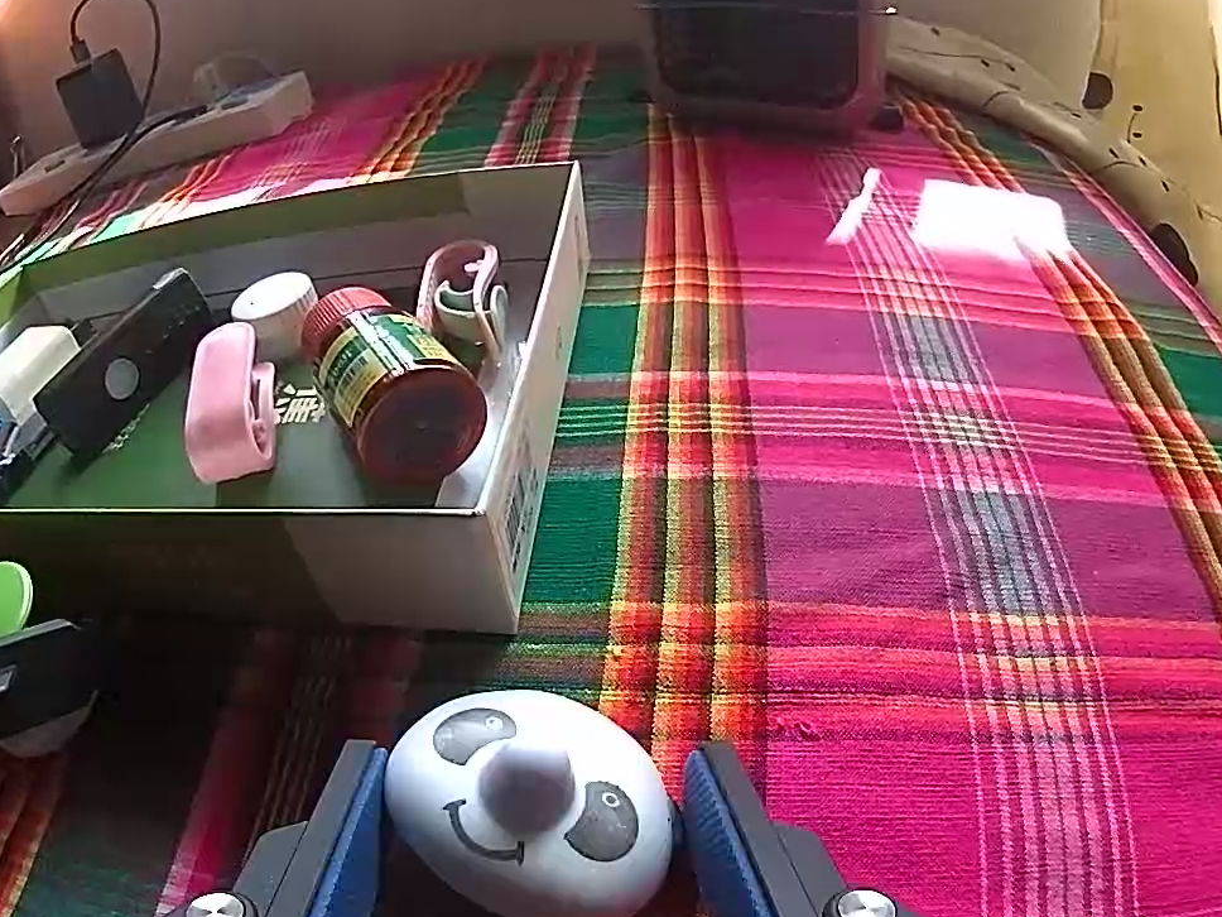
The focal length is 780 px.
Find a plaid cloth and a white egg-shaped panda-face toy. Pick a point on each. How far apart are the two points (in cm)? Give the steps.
Plaid cloth: at (924, 503), depth ≈ 15.9 cm
White egg-shaped panda-face toy: at (518, 793), depth ≈ 10.2 cm
Difference in the image plane ≈ 10.1 cm
Depth difference = 15.9 - 10.2 = 5.7 cm
Total distance = √(difference in the image plane² + depth difference²) = √(10.1² + 5.7²) = 11.6 cm
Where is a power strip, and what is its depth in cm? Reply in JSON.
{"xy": [251, 115], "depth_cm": 40.8}
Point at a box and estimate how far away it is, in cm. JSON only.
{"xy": [307, 543], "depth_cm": 13.9}
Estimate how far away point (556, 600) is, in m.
0.158
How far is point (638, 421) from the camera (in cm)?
18.9
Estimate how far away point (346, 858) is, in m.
0.090
